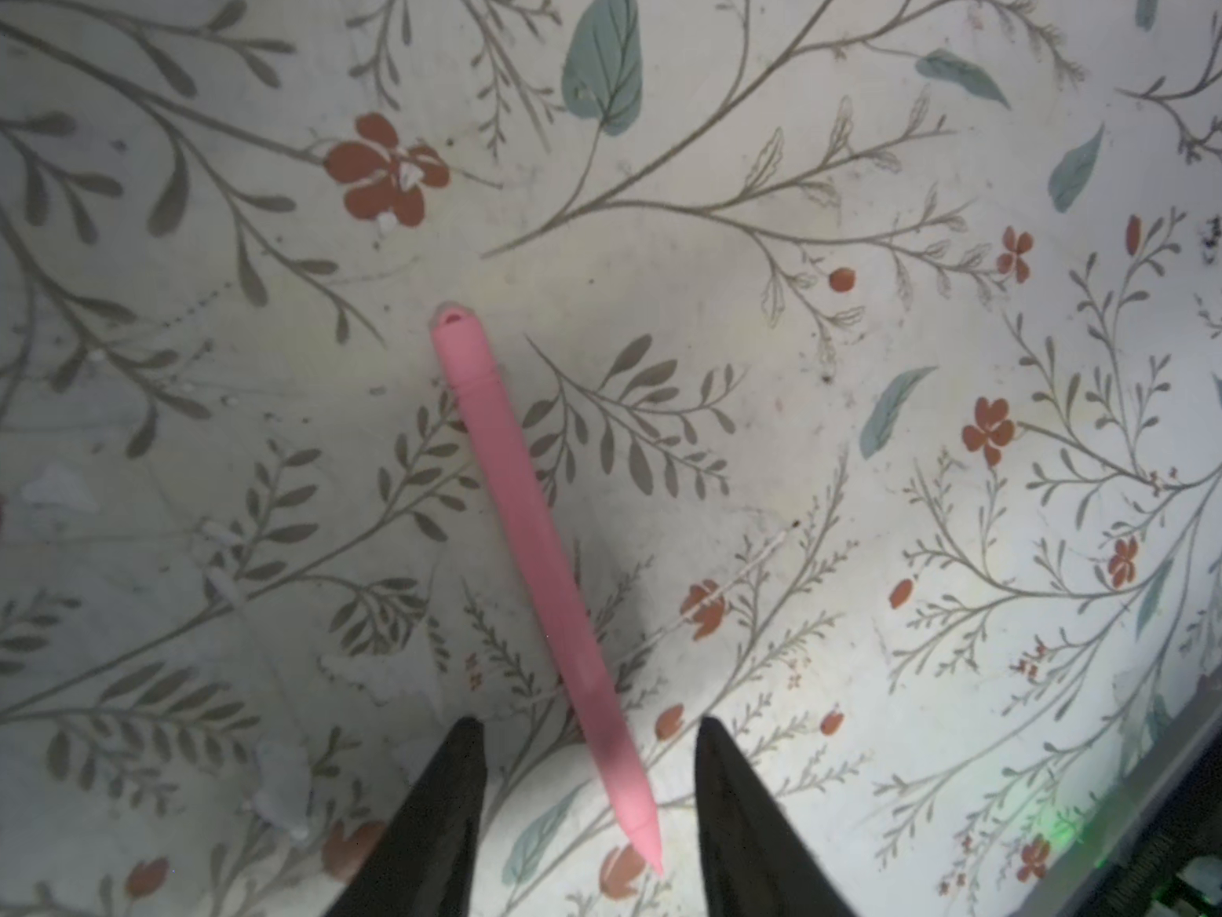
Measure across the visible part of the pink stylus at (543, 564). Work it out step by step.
Actual size ≈ 12.3 cm
Edge pixels: (446, 305), (660, 873)
Size in pixels = √((660 - 446)² + (873 - 305)²) = 607 px
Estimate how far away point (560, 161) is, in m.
0.102
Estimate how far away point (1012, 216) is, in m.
0.143
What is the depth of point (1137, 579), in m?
0.173
